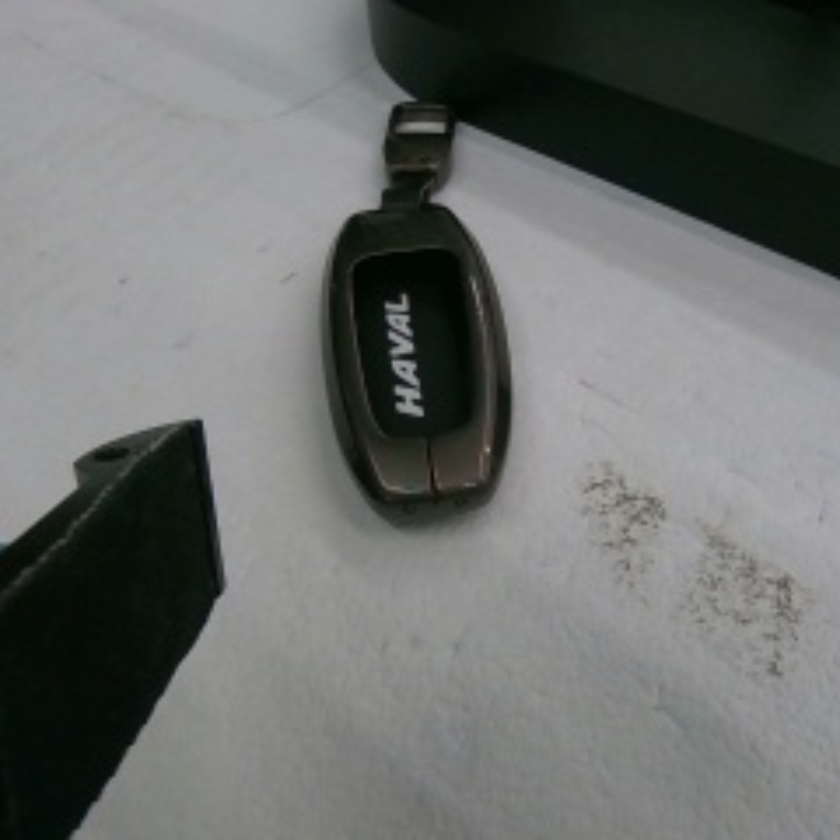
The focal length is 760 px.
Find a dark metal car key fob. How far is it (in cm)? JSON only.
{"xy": [414, 330], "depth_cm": 17.2}
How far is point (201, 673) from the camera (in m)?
0.14
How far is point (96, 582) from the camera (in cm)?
6.8
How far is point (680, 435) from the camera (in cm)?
16.9
